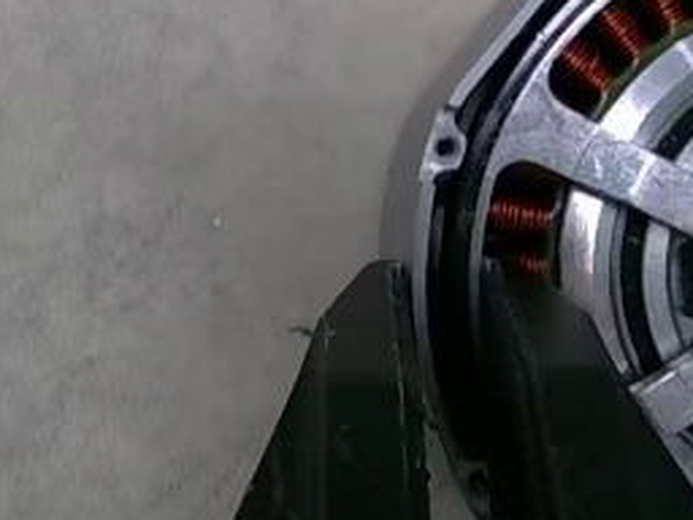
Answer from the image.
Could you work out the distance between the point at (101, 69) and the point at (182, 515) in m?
0.050
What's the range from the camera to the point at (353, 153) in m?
0.123
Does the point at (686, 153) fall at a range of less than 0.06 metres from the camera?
no
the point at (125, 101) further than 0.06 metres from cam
yes
